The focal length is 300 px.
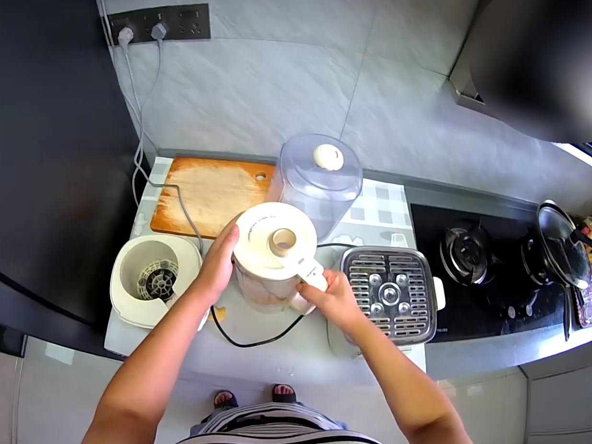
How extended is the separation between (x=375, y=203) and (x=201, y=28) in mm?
668

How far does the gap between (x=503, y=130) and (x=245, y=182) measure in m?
0.811

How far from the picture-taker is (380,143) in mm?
805

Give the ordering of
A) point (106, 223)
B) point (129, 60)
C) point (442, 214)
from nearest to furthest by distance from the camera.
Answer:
point (129, 60)
point (106, 223)
point (442, 214)

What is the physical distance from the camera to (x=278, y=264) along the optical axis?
44.0 cm

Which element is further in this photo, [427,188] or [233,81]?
[427,188]

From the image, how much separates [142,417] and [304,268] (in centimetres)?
31.1

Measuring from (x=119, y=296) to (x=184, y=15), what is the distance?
58.9 cm

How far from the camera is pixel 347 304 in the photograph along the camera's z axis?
42.5 centimetres

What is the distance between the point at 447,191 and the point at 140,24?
1028 mm

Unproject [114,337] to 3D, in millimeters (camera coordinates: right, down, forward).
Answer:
(-443, 290, 592)

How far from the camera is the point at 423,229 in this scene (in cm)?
84.2

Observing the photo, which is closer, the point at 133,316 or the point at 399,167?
the point at 133,316

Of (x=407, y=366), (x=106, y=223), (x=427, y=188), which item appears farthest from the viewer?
(x=427, y=188)

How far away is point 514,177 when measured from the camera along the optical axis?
2.782 ft

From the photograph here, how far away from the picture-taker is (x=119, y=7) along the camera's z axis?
424mm

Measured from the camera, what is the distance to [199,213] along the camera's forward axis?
2.516 feet

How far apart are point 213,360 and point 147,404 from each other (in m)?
0.348

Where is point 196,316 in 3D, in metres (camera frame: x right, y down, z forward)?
(-0.140, 0.135, 0.390)

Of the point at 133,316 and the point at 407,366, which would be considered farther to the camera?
the point at 133,316

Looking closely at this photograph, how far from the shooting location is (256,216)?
0.479 metres

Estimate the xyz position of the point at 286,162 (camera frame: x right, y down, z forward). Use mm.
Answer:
(-19, -130, 636)

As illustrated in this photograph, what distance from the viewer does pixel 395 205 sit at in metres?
0.872
